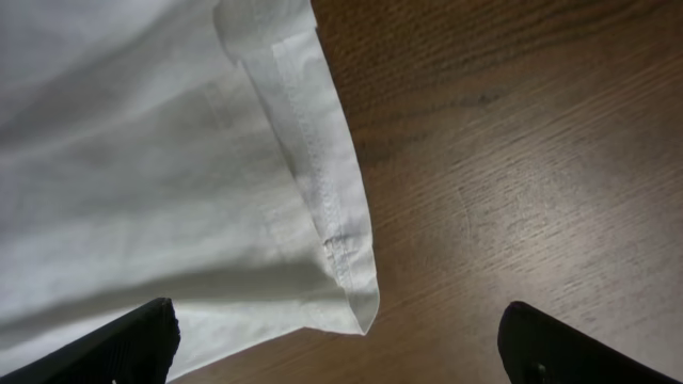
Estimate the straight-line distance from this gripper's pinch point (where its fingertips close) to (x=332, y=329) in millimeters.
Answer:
94

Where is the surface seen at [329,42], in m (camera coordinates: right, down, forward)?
(-0.004, -0.060, 0.140)

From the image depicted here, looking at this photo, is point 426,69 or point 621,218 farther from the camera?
point 621,218

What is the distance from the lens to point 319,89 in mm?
145

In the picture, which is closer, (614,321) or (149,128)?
(149,128)

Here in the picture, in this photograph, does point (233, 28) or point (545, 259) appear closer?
point (233, 28)

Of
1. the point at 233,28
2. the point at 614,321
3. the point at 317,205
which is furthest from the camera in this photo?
the point at 614,321

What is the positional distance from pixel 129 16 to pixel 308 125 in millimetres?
81

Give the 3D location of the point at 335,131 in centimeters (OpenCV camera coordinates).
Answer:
(-0.1, -2.6, 15.1)

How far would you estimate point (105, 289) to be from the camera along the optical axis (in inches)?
6.58

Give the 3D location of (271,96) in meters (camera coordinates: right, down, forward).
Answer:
(-0.028, -0.040, 0.145)

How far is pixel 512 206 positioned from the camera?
166mm

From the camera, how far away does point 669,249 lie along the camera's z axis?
0.583 ft

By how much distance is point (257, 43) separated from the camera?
0.139 metres

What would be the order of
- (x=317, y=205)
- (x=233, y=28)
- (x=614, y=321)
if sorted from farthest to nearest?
(x=614, y=321) > (x=317, y=205) > (x=233, y=28)

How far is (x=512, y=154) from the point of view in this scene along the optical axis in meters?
0.158

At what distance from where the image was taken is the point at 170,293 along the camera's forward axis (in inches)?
6.68

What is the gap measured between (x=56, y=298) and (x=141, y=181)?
77mm

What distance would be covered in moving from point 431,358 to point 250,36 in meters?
0.185

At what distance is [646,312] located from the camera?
18.8 centimetres

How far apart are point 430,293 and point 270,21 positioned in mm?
147

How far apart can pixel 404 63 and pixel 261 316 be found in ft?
0.454

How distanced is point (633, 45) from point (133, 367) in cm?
21.2

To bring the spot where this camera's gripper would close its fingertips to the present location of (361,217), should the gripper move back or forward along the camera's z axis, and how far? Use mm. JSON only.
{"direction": "forward", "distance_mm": 68}

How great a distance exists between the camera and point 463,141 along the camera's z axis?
15.5 centimetres

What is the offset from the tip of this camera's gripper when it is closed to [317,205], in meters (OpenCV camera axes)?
(-0.009, -0.028, 0.065)

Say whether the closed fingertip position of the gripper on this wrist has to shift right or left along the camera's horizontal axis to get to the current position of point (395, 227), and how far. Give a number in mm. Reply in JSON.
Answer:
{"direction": "right", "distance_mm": 27}
